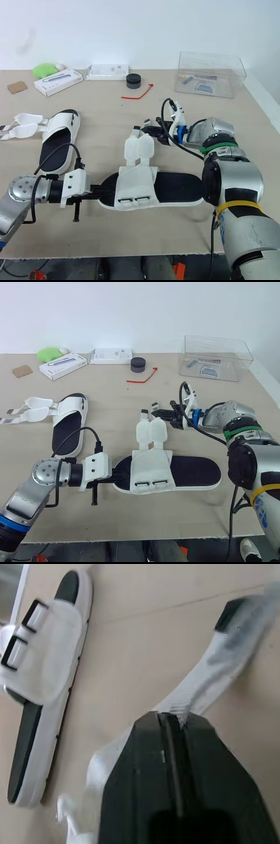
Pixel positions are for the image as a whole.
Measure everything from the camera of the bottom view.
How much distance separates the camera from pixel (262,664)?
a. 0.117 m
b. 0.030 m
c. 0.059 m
a
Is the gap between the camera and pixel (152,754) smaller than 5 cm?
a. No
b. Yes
a
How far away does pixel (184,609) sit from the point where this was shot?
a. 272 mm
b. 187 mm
b
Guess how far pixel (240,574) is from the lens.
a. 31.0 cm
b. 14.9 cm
b
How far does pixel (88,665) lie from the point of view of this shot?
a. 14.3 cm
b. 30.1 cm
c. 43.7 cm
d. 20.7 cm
b
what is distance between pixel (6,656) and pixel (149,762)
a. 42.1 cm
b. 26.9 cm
b
